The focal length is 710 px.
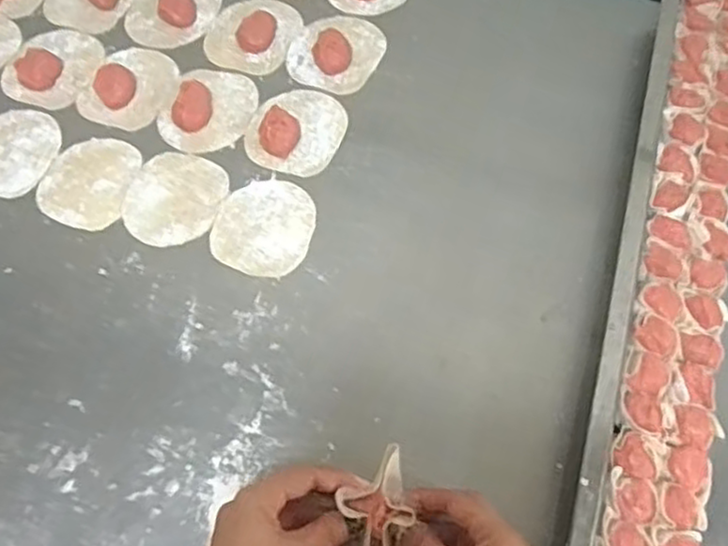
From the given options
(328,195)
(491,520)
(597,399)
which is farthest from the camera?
(328,195)

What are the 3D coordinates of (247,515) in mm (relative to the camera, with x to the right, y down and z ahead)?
(-68, 142, 425)

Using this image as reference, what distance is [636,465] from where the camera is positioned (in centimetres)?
46.5

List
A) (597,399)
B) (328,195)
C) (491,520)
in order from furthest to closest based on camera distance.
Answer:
(328,195) → (597,399) → (491,520)

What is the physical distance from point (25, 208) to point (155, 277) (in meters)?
0.131

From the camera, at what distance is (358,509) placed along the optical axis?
0.464 meters

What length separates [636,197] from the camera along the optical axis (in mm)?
523

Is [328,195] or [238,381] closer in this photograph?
[238,381]

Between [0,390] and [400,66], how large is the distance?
412 mm

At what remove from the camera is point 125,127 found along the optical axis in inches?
23.99

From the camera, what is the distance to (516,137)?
0.589 meters

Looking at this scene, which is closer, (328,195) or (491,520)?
(491,520)

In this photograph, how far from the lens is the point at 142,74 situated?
0.631m

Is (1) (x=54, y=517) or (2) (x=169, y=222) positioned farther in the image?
(2) (x=169, y=222)

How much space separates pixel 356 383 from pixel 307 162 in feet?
0.626

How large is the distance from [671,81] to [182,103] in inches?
16.23

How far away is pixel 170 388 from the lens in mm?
527

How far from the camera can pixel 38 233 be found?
1.891 ft

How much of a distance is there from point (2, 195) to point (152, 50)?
182mm

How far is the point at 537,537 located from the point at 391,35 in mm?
436

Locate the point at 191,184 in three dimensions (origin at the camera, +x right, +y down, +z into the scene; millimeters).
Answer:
(-142, -73, 586)

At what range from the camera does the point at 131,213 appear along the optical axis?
576 mm

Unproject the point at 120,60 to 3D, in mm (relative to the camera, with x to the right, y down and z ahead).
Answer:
(-218, -190, 634)
